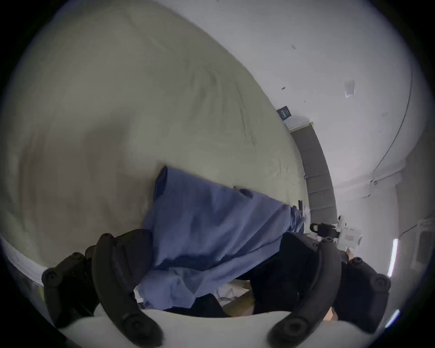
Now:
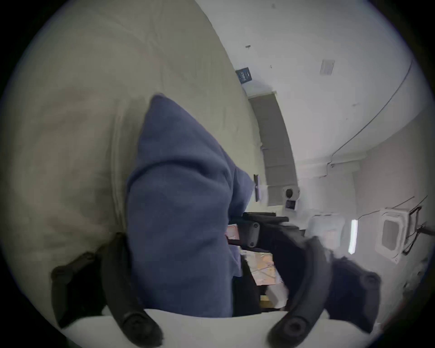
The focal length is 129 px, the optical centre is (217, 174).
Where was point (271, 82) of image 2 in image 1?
[308, 114]
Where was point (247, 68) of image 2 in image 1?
[285, 107]
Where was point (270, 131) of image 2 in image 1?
[311, 161]
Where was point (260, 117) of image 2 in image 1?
[301, 149]
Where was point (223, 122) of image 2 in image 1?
[279, 170]
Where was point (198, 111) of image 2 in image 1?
[271, 170]
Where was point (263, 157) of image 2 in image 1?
[306, 184]
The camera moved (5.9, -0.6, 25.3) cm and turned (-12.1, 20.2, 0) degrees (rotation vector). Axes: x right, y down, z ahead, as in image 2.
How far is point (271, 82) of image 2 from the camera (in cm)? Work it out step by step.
In image 1: (308, 114)
Lens distortion: too large to triangulate
Depth ≈ 104.7 cm
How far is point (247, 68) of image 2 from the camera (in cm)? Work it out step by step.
In image 1: (285, 107)
Lens distortion: too large to triangulate
Depth ≈ 91.1 cm
